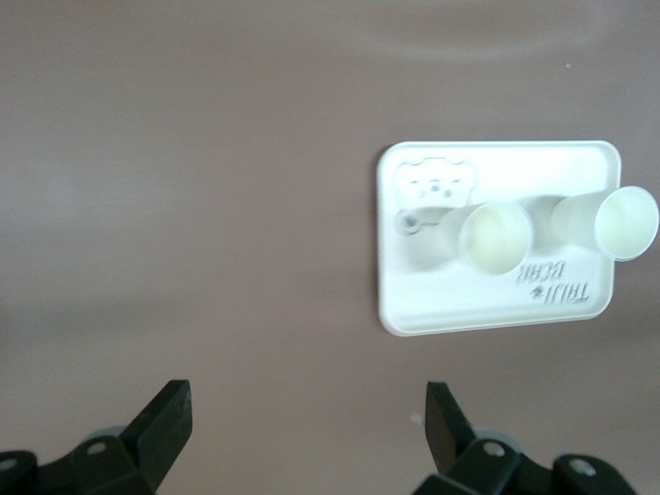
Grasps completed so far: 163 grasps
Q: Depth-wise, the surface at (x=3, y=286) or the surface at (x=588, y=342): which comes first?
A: surface at (x=3, y=286)
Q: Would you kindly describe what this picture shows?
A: Two white cups stand on a white tray with a bear design and lettering, on a smooth brownish-grey surface, with black gripper fingers at the bottom edge.
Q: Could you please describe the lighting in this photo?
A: The lighting is uneven, with soft glare on the surface and the white objects looking very bright.
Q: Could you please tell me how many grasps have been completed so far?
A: 163 grasps
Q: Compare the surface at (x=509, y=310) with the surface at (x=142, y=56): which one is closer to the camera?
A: surface at (x=142, y=56)
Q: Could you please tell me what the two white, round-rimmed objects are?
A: White cups
